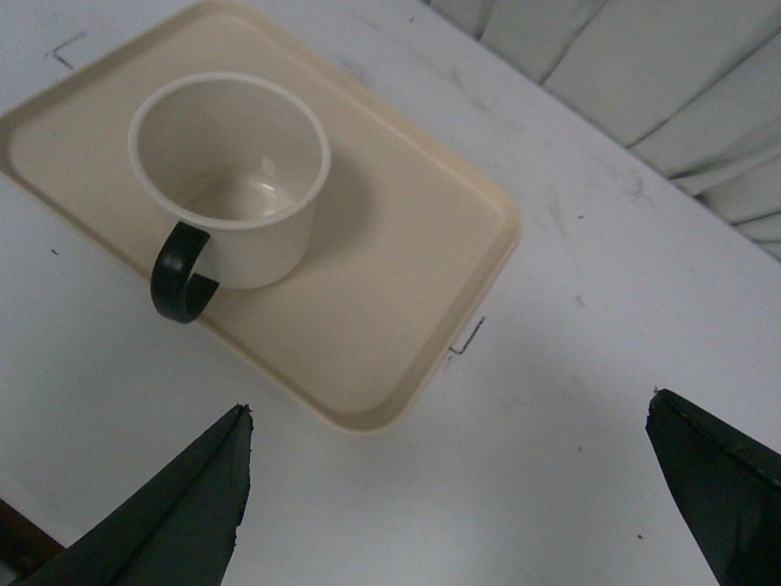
### How far should you strafe to line up with the mug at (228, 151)?
(A) left by 11.1cm
(B) right by 11.1cm
A

### How far ahead along the tool axis is the mug from the TCP?
(A) 33.4cm
(B) 23.3cm
(C) 48.0cm
B

### Does the end effector need a leftward or rightward shift to align with the handle?
(A) left
(B) right
A

